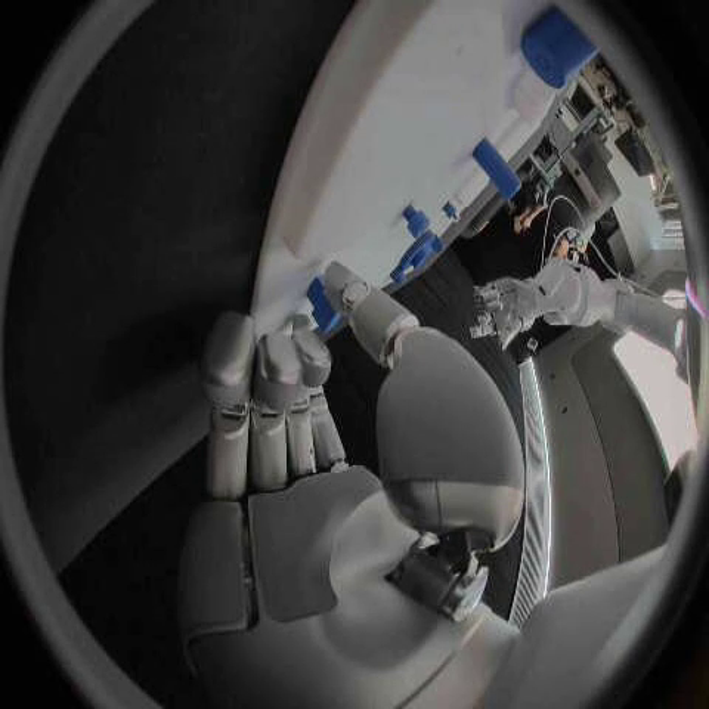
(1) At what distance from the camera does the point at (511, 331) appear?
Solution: I'd estimate 11.3 inches.
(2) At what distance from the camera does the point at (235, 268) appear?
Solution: I'd estimate 3.1 inches.
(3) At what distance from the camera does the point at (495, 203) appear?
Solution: I'd estimate 41.0 inches.
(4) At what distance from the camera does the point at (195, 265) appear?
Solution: I'd estimate 2.4 inches.
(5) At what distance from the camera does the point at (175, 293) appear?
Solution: I'd estimate 2.3 inches.
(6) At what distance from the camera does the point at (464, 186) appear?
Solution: I'd estimate 6.8 inches.
